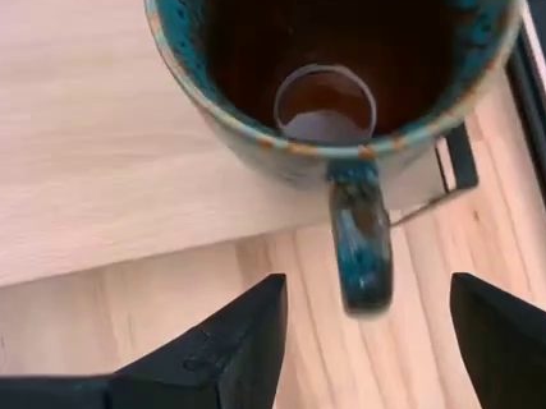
As viewed from the wrist camera, by how much is the patterned mug above or below the gripper's line?
Options: up by 35 mm | down by 35 mm
up by 35 mm
How far laterally do the gripper fingers have to travel to be aligned with the patterned mug? No need to be exact.
left by 15 mm
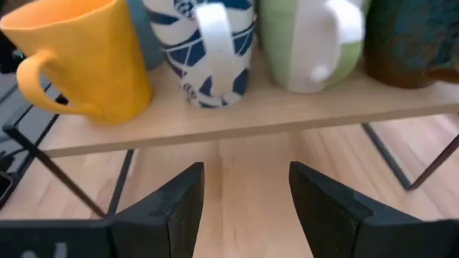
As viewed from the wrist camera, by how much is the blue mug at 152,61 above or below the gripper's line?
Options: up by 34 mm | down by 34 mm
up by 34 mm
How far laterally do the gripper fingers have to travel to be aligned with the light green mug at 313,29?
Options: left by 48 mm | right by 48 mm
right by 48 mm
